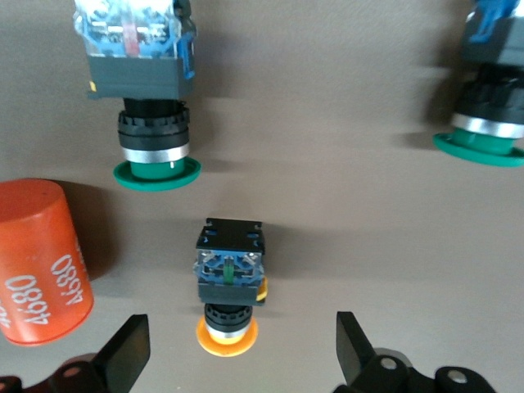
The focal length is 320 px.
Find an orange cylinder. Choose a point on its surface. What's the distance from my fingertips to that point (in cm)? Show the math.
Where the fingertips would meet: at (244, 320), depth: about 16.4 cm
Orange cylinder: at (46, 295), depth: about 16.3 cm
Forward = object depth - fingertip depth = 16.3 - 16.4 = -0.1 cm
Right of the fingertips: about -10.3 cm
Down from the fingertips: about -1.3 cm
Distance = sqrt(forward^2 + right^2 + down^2) = sqrt((-0.1)^2 + (-10.3)^2 + (-1.3)^2) = 10.4 cm
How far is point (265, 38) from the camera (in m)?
0.136
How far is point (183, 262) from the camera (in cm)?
20.1
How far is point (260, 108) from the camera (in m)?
0.151
